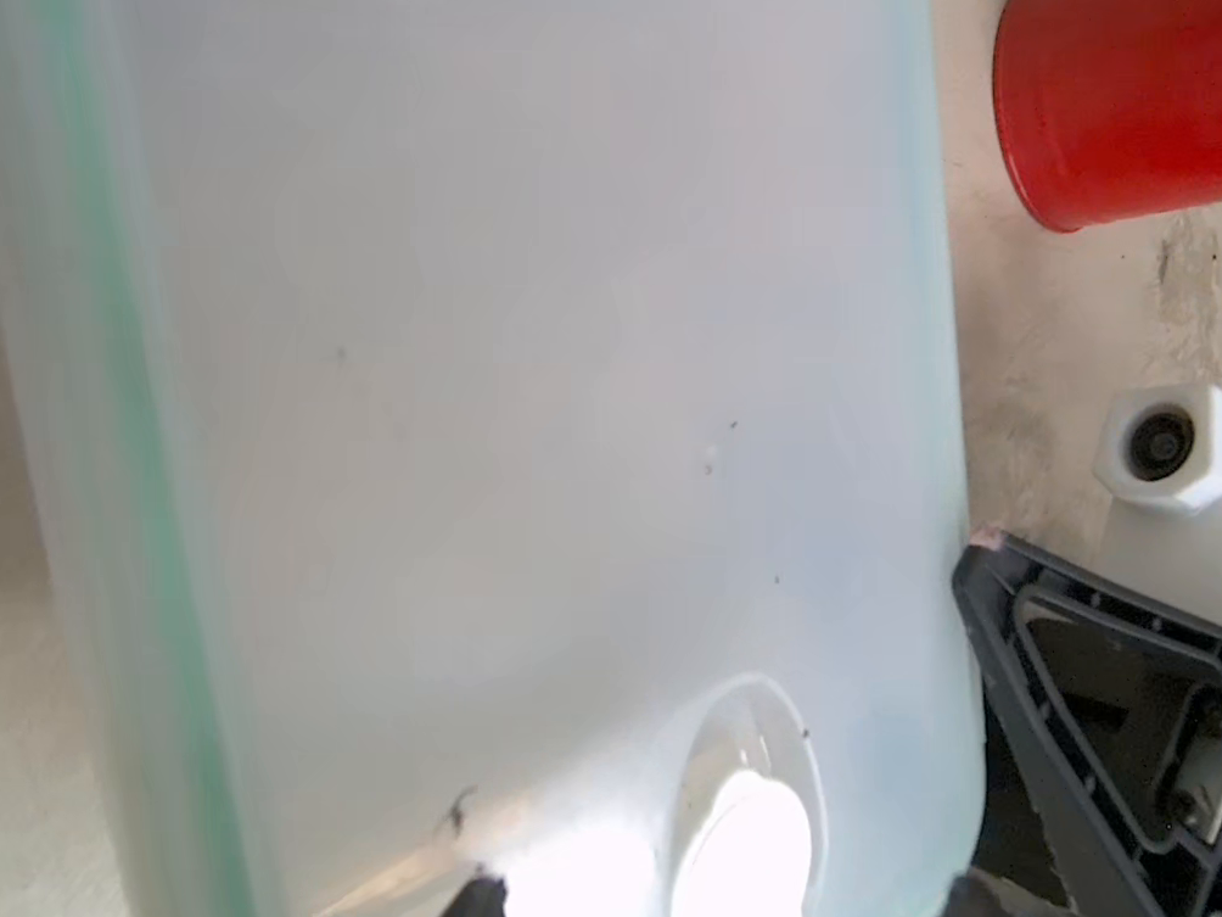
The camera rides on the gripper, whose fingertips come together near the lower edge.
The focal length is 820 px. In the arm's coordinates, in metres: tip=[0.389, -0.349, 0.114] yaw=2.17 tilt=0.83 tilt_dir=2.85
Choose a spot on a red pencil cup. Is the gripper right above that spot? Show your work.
Red pencil cup: pixel (1199, 77)
Going straight down, the gripper lands at: (428, 720)
Gap right in the picture ≈ 0.216 m
Gap up in the picture ≈ 0.161 m
Picture right, in the arm's axes = (cos(yaw), sin(yaw)) = (cos(2.17), sin(2.17)) = (-0.564, 0.826)
Picture up, in the arm's axes = (-sin(yaw), cos(yaw)) = (-0.826, -0.564)
Move = gap right * picture right + gap up * picture up = 0.216 * (-0.564, 0.826) + 0.161 * (-0.826, -0.564) = (-0.255, 0.088) m
Goal = tip + move = (0.389, -0.349) + (-0.255, 0.088) = (0.134, -0.261) m
Distance to move = sqrt((-0.255)^2 + 0.088^2) = 0.270 m
Lined up (within 0.02 m)? 0.270 >= 0.02, so no
